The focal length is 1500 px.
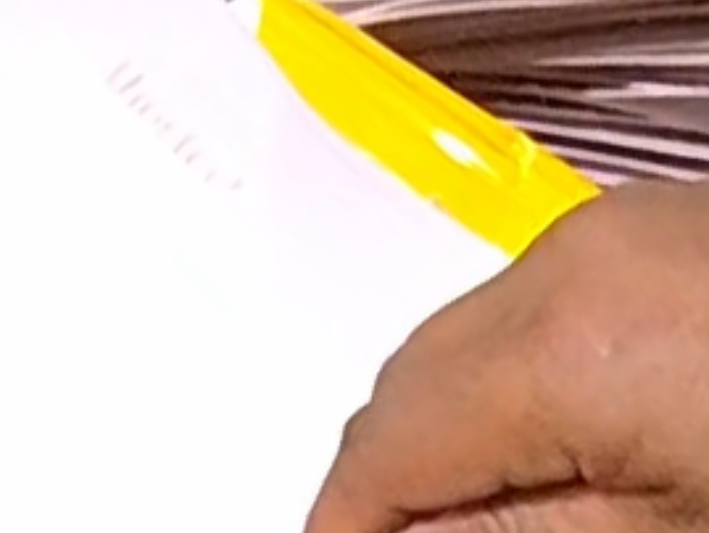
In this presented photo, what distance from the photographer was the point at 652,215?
25.1 cm

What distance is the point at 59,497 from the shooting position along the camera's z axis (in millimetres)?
347

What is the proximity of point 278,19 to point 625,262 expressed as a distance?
19.6cm

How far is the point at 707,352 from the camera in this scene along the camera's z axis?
0.23 meters

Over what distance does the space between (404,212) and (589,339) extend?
159 millimetres

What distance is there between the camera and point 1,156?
39.4 centimetres

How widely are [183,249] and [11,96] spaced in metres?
0.07

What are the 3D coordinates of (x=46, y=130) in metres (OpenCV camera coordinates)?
(-0.082, -0.036, 0.397)

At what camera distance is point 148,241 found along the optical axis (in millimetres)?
382

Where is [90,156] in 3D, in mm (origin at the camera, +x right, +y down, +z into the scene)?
(-69, -29, 393)

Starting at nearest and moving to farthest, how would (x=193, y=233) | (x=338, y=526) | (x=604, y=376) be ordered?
(x=604, y=376) → (x=338, y=526) → (x=193, y=233)

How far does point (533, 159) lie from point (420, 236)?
0.04 m

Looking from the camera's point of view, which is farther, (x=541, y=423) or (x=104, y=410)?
(x=104, y=410)

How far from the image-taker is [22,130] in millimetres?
397

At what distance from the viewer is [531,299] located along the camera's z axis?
245 mm

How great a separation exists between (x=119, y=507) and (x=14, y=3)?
0.496 ft

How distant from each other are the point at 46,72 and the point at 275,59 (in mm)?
62

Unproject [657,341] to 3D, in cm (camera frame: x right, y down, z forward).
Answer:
(4.7, 1.2, 23.2)

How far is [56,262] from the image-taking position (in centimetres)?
38.1

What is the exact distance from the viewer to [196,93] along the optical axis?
401mm

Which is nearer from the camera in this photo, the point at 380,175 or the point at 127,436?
the point at 127,436

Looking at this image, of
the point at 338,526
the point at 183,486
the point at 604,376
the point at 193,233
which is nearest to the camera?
the point at 604,376
